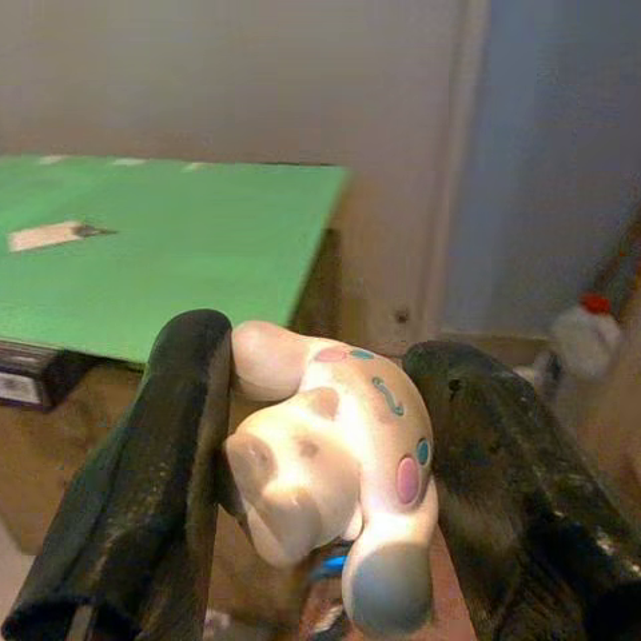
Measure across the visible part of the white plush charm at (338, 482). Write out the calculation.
Physical size ≈ 3.3 cm
Edge pixels: (225, 474), (437, 489)
Size in the image = √((437 - 225)² + (489 - 474)²) = 213 px
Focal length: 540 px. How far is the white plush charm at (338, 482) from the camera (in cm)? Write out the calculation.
Distance from the camera = focal length · physical size / size in the image = 540 · 3.3 / 213 = 8.4 cm
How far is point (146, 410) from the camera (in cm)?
6.8
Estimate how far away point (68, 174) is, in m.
0.826
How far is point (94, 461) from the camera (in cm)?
6.4
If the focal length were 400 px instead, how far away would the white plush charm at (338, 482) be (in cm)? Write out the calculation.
Distance from the camera = focal length · physical size / size in the image = 400 · 3.3 / 213 = 6.2 cm
